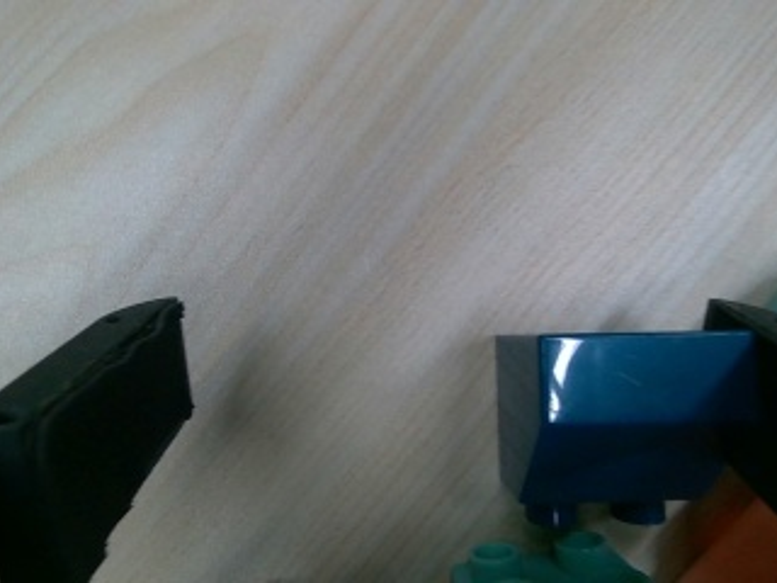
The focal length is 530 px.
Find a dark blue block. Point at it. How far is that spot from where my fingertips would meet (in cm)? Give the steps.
Where the fingertips would meet: at (437, 326), depth ≈ 11.4 cm
Dark blue block: at (617, 414), depth ≈ 7.8 cm
Forward = object depth − fingertip depth = 7.8 − 11.4 = -3.6 cm
Right of the fingertips ≈ 2.4 cm
Down from the fingertips ≈ 1.1 cm
Total distance = √(forward² + right² + down²) = √((-3.6)² + 2.4² + 1.1²) = 4.5 cm
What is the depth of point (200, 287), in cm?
10.9
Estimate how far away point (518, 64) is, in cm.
11.3
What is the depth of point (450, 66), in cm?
11.3
